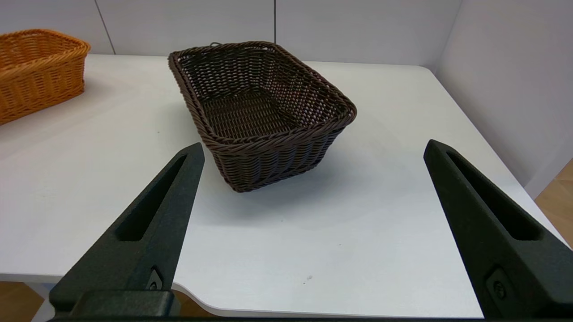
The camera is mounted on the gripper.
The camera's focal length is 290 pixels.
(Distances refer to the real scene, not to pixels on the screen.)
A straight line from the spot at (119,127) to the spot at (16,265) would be 0.31 m long.
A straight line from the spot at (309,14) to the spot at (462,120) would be 0.45 m long.
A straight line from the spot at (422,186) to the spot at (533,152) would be 0.23 m long.
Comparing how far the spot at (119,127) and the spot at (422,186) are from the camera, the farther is the spot at (119,127).
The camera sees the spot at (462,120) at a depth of 0.62 m.
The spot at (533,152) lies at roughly 0.49 m from the camera.
